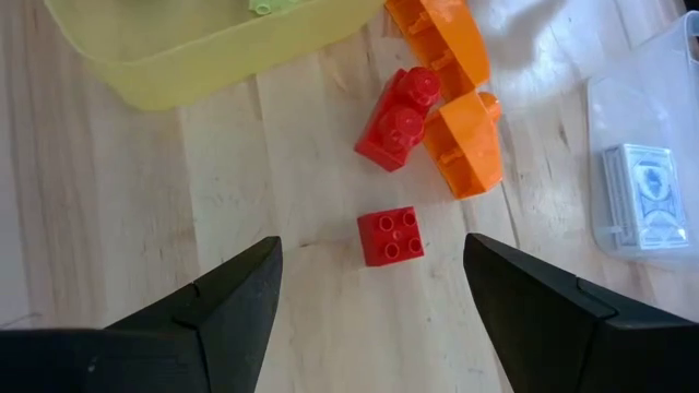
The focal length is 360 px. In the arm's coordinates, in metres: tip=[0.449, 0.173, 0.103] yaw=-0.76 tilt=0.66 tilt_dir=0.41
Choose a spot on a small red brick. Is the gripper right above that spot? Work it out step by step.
Small red brick: at (390, 236)
Where the gripper would land: (312, 267)
Error right in the image ≈ 0.042 m
Error up in the image ≈ 0.018 m
Image right, in the arm's axes = (cos(yaw), sin(yaw)) = (cos(-0.76), sin(-0.76)) = (0.725, -0.689)
Image up, in the arm's axes = (-sin(yaw), cos(yaw)) = (0.689, 0.725)
Move = error right × image right + error up × image up = 0.042 × (0.725, -0.689) + 0.018 × (0.689, 0.725) = (0.043, -0.016) m
Goal = tip + move = (0.449, 0.173) + (0.043, -0.016) = (0.492, 0.157) m
Length of the move = √(0.043² + (-0.016)²) = 0.046 m
Lined up (within 0.02 m)? 0.046 ≥ 0.02, so no
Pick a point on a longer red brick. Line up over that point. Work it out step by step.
Longer red brick: at (399, 120)
Where the gripper would land: (312, 267)
Error right in the image ≈ 0.042 m
Error up in the image ≈ 0.084 m
Image right, in the arm's axes = (cos(yaw), sin(yaw)) = (cos(-0.76), sin(-0.76)) = (0.725, -0.689)
Image up, in the arm's axes = (-sin(yaw), cos(yaw)) = (0.689, 0.725)
Move = error right × image right + error up × image up = 0.042 × (0.725, -0.689) + 0.084 × (0.689, 0.725) = (0.088, 0.032) m
Goal = tip + move = (0.449, 0.173) + (0.088, 0.032) = (0.537, 0.205) m
Length of the move = √(0.088² + 0.032²) = 0.094 m
Already lined up (within 0.02 m)? 0.094 ≥ 0.02, so no
